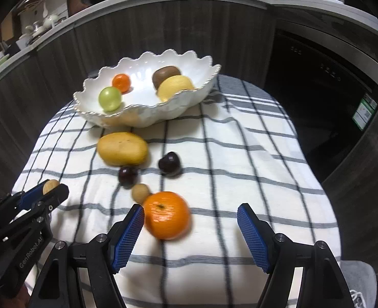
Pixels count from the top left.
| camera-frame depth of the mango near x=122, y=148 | 184 mm |
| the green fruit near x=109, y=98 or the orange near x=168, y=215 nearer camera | The orange |
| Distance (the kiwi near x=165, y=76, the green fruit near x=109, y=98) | 111 mm |
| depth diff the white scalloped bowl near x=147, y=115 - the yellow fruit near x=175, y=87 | -43 mm |
